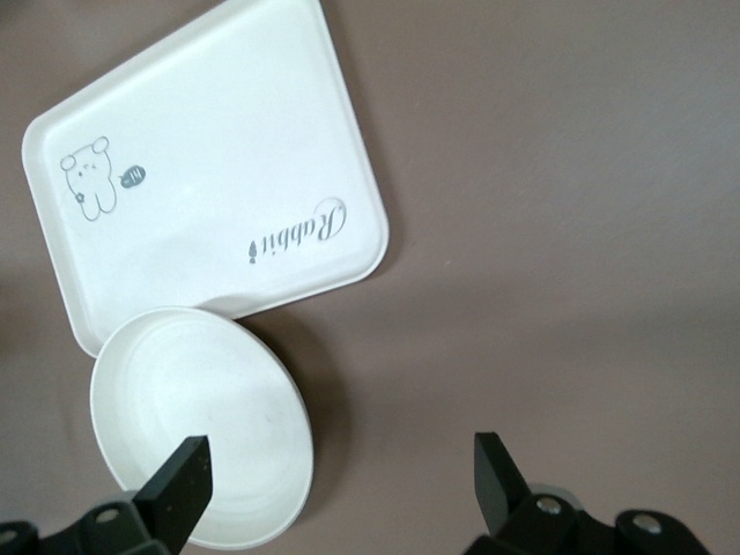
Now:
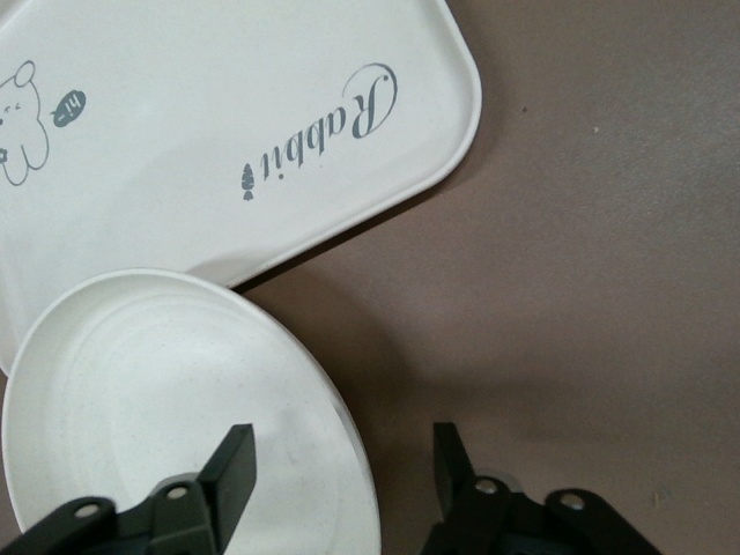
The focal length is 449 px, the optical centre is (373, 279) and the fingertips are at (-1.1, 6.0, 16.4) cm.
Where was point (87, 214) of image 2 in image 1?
[142, 250]
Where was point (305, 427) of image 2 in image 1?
[278, 401]
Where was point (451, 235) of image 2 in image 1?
[370, 306]
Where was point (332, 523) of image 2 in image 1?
[288, 455]
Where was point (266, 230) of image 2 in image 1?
[262, 284]
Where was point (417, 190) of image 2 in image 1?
[353, 280]
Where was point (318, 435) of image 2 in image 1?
[285, 407]
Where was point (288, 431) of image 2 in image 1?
[268, 403]
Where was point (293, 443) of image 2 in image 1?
[269, 410]
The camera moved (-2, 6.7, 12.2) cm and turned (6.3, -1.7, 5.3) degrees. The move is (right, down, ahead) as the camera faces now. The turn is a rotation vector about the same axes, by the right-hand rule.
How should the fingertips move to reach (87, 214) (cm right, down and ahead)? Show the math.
In image 1: (142, 250)
Lens distortion: small
With the camera's turn undone = (142, 250) rotated by (-6.3, 1.7, -5.3) degrees = (159, 320)
Disparity in y = 320 - 214 = 106 px
Pixels from centre = 320 - 279 = 41 px
Depth = (focal length · move down - pixels from centre · move ahead) / disparity = (449 · 6.7 - 41 · 12.2) / 106 = (3008.3 - 500.2) / 106 = 2508.1 / 106 = 23.7 cm
Right of the camera ≈ -15.3 cm
Down from the camera ≈ -3.5 cm
Offset = (right, down, depth) - fingertips = (-15.3, -3.5, 23.7) - (-1.1, 6.0, 16.4) = (-14.2, -9.5, 7.3) cm
Between the fingers? no
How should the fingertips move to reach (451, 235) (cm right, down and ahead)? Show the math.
In image 1: (370, 306)
Lens distortion: small
With the camera's turn undone = (370, 306) rotated by (-6.3, 1.7, -5.3) degrees = (388, 356)
Disparity in y = 356 - 235 = 121 px
Pixels from centre = 356 - 279 = 77 px
Depth = (focal length · move down - pixels from centre · move ahead) / disparity = (449 · 6.7 - 77 · 12.2) / 121 = (3008.3 - 939.4) / 121 = 2068.9 / 121 = 17.1 cm
Right of the camera = (x - centre x) · depth / focal length = (451 - 373) · 17.1 / 449 = 3.0 cm
Down from the camera = (y - centre y) · depth / focal length = (235 - 279) · 17.1 / 449 = -1.7 cm
Offset = (right, down, depth) - fingertips = (3.0, -1.7, 17.1) - (-1.1, 6.0, 16.4) = (4.1, -7.7, 0.7) cm
Between the fingers? no
